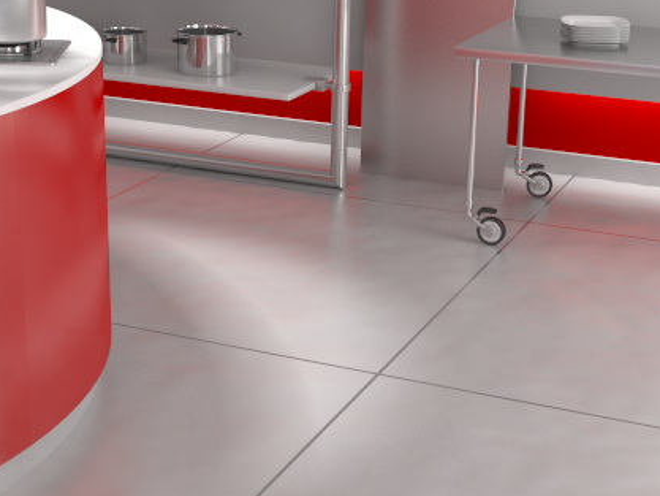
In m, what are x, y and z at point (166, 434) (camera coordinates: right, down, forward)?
(-0.40, 0.46, 3.42)

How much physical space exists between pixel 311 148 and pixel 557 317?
2076mm

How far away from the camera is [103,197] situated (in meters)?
3.50

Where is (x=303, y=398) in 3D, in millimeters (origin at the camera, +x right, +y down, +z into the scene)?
(-70, 389, 3633)

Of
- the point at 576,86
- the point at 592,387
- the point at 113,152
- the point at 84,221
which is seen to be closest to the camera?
the point at 84,221

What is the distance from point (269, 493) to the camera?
3.15 m

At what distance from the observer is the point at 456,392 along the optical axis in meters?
3.69

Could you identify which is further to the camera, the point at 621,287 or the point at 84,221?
the point at 621,287

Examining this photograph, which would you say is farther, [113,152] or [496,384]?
[113,152]

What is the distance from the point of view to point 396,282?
4467 millimetres

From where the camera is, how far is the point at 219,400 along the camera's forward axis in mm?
3613

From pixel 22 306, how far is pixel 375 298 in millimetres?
1527

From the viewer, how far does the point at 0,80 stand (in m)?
3.09

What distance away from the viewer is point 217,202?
5257mm

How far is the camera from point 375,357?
12.8 feet

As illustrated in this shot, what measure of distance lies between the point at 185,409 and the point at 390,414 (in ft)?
1.70

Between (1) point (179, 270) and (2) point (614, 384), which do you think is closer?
(2) point (614, 384)

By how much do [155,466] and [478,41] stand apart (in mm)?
2101

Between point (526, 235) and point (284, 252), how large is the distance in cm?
88

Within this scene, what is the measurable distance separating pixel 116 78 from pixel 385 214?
119cm

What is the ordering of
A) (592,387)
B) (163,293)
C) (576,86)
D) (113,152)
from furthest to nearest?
(113,152) → (576,86) → (163,293) → (592,387)

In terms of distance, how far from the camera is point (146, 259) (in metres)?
4.63

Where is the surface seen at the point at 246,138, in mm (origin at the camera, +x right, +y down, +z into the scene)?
(-369, -480, 6165)
